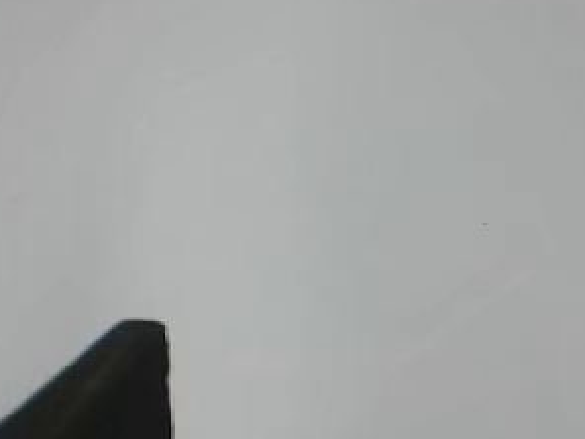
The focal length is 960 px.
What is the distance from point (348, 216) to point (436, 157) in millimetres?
50

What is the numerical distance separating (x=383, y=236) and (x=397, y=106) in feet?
0.241

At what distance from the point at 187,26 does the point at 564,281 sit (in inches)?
9.35

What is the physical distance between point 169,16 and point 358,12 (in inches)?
3.86

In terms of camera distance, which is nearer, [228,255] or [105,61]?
[228,255]

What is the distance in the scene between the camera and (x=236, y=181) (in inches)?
17.35

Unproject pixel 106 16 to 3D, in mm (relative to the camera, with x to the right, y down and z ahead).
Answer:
(-95, -106, 515)

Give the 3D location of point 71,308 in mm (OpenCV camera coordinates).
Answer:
(-90, 37, 416)

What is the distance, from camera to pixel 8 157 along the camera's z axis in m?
0.468

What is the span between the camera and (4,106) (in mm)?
487

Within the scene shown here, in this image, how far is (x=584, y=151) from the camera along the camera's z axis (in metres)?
0.420

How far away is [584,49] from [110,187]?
0.764ft

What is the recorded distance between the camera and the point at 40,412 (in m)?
0.097

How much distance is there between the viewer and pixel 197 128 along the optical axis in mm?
462

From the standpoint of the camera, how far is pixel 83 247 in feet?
1.419

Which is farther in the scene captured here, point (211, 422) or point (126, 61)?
point (126, 61)

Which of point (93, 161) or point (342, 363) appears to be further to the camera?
point (93, 161)

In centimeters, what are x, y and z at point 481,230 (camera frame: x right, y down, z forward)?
(8.1, 0.5, 40.5)

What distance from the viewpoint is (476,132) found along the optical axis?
436 mm

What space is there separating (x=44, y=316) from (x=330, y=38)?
0.190 meters

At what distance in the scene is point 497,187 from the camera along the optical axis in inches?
16.41
